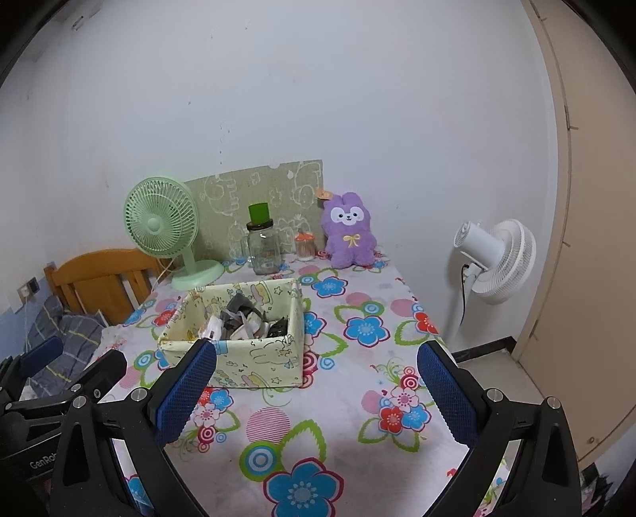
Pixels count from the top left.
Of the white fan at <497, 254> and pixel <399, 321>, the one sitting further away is the white fan at <497, 254>.
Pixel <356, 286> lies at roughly 55.7 cm from the camera.
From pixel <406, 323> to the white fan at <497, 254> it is 44.7 cm.
